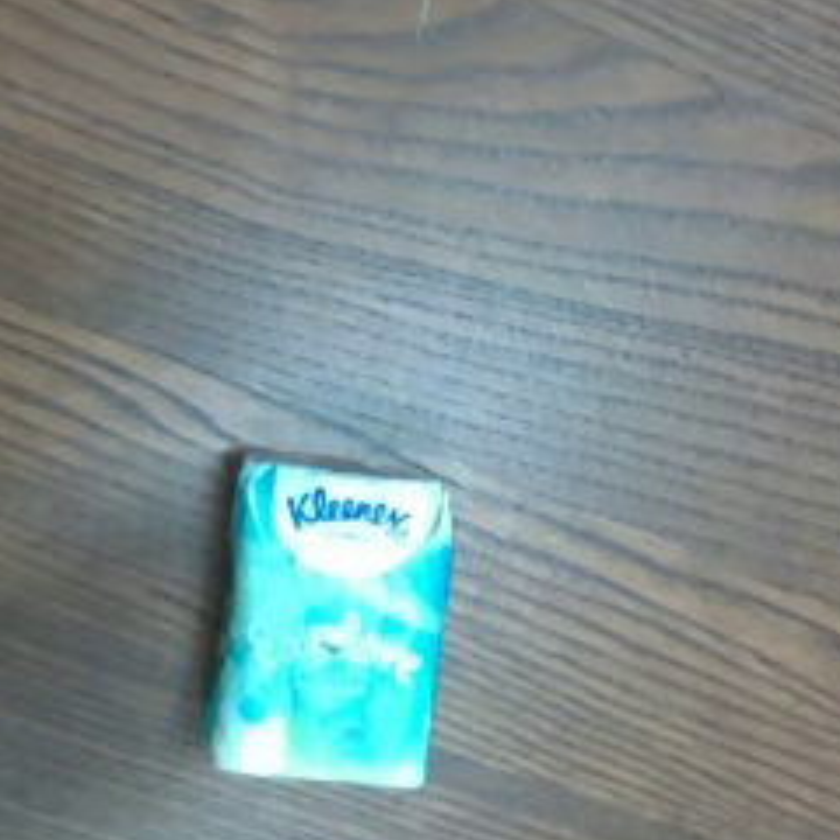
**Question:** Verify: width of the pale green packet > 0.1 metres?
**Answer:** No.

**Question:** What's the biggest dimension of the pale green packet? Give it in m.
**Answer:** 0.072

